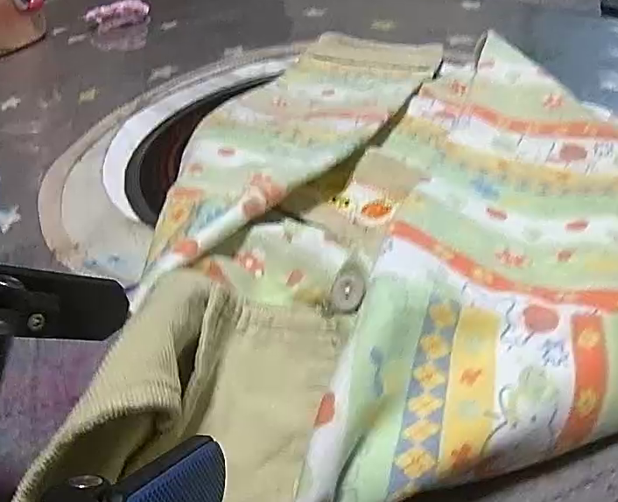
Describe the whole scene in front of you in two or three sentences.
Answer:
A piece of clothing or cloth with tan corduroy and a colorful printed fabric lies spread out on a dark surface marked with pale stars and large rings. Dark gripper parts reach in from the left and bottom edges. A small pink item and part of a pinkish object are near the top left.
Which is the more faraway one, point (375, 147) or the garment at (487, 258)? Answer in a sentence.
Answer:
In terms of distance to the camera, between point (375, 147) and the garment at (487, 258) the larger belongs to point (375, 147).
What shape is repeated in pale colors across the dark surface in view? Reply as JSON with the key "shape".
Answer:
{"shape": "star"}
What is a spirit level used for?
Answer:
A spirit level is used to check whether a surface is perfectly horizontal or vertical.
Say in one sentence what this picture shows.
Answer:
The picture shows a tan and multicolored printed fabric item laid out on a dark patterned surface, with parts of your gripper at the edge.
